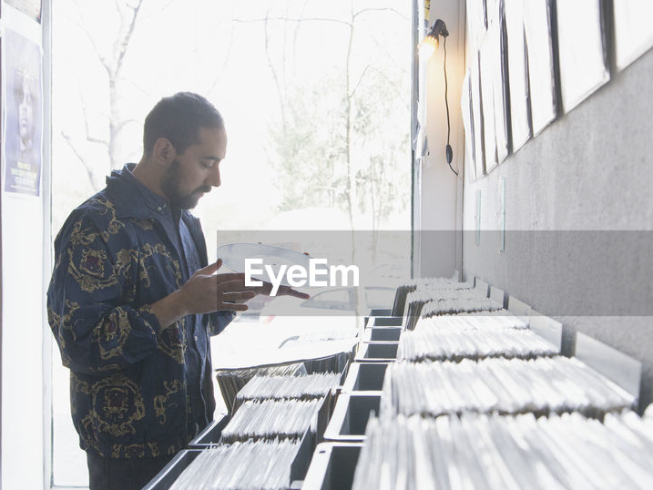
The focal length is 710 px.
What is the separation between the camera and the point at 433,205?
11.4 ft

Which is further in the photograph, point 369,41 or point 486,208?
point 369,41

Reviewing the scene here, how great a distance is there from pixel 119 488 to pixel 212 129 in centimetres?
108

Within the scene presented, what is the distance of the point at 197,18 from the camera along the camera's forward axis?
399 centimetres

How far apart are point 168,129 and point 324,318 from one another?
6.49 ft

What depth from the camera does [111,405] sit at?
2.04m

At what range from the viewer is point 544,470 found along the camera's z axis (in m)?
0.43

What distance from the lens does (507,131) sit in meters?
1.66

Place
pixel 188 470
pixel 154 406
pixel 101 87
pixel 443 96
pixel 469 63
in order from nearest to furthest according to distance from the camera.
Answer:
pixel 188 470, pixel 154 406, pixel 469 63, pixel 443 96, pixel 101 87

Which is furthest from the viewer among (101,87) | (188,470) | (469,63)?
(101,87)

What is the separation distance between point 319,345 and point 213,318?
369mm

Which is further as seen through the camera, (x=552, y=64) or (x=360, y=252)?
(x=360, y=252)

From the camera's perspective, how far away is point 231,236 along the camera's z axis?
3902 millimetres

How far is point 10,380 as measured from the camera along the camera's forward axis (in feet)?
12.2

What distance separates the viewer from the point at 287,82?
3.92m

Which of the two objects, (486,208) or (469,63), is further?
(469,63)

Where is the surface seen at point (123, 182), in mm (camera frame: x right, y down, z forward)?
(-584, -179, 2144)

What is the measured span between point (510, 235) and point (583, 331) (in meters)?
0.75

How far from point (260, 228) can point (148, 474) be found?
6.60 feet

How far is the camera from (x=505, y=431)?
53cm

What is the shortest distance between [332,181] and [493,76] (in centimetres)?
207

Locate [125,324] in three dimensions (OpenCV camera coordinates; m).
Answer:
(-0.52, 0.21, 1.91)

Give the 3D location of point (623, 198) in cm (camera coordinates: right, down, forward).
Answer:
(33, -5, 76)
